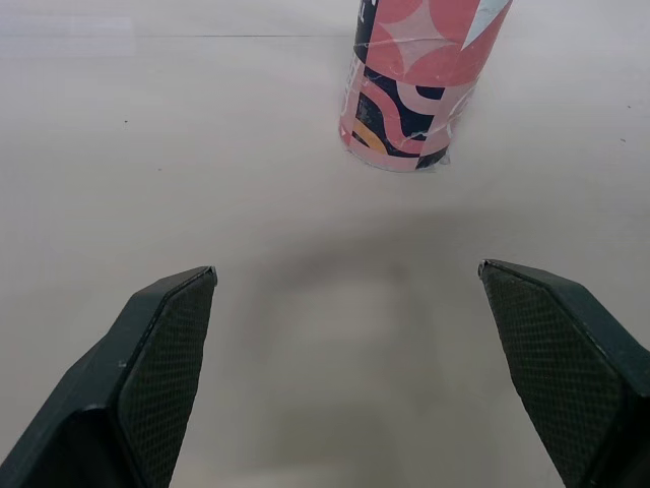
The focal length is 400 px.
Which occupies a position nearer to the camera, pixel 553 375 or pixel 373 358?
pixel 553 375

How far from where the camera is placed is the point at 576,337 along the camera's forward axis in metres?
0.07

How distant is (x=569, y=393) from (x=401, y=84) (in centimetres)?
13.8

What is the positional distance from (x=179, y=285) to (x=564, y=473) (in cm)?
8.0

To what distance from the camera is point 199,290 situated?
92mm

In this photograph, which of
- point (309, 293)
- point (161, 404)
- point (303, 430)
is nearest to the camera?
point (161, 404)

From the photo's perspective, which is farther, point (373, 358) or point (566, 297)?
point (373, 358)

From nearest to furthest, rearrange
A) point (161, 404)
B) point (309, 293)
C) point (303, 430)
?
1. point (161, 404)
2. point (303, 430)
3. point (309, 293)

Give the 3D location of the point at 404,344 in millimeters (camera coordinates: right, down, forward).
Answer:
(27, 34, 136)

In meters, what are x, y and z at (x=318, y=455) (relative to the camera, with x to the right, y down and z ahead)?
(-0.002, 0.055, 0.103)

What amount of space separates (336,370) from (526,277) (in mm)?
66

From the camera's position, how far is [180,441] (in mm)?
77

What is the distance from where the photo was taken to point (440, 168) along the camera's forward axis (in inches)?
8.14

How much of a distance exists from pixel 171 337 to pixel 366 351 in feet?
0.25

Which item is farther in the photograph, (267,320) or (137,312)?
(267,320)

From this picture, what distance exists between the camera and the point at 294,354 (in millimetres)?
126

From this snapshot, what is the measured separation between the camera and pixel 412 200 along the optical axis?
18.8cm

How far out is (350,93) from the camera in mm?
193

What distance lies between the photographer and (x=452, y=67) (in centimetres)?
16.2

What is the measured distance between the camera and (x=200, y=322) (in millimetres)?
90

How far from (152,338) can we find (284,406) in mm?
55

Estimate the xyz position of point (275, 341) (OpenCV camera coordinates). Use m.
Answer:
(-0.016, 0.031, 0.128)
